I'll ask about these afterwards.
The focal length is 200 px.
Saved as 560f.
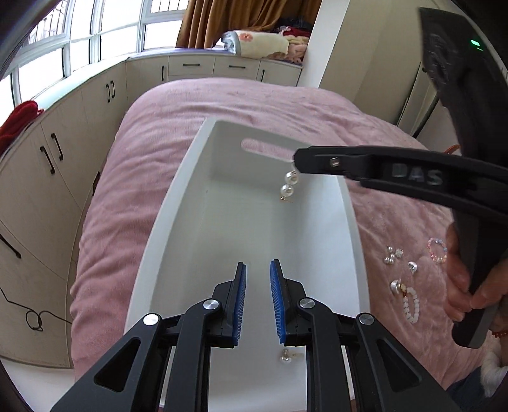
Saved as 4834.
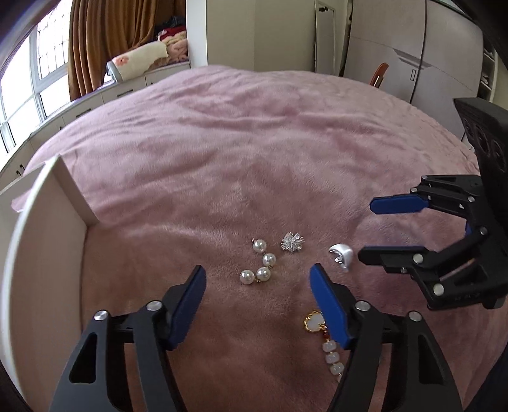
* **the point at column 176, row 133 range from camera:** 28 cm
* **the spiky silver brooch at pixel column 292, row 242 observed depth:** 17 cm
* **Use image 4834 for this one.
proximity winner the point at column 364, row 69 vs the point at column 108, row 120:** The point at column 108, row 120
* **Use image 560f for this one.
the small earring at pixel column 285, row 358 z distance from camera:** 18 cm
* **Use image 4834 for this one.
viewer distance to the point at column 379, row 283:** 15 cm
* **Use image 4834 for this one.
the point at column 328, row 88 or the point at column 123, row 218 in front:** The point at column 123, row 218
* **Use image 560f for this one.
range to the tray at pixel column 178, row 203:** 14 cm
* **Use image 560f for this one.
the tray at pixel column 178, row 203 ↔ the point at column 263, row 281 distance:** 14 cm
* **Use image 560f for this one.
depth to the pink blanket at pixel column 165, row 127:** 35 cm
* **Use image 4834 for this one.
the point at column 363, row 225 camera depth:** 18 cm
